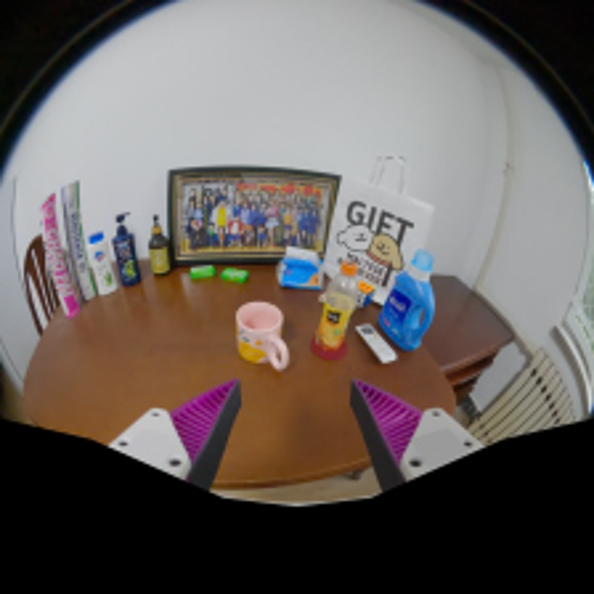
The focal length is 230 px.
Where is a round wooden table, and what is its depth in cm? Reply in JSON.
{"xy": [160, 359], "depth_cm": 51.5}
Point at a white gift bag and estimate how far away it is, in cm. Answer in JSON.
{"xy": [388, 218], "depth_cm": 72.8}
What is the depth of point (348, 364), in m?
0.606
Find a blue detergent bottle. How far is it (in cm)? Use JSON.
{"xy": [409, 300], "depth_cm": 61.9}
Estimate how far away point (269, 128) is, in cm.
78.7
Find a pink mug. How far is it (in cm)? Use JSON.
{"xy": [261, 335], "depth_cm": 51.0}
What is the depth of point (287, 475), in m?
0.340
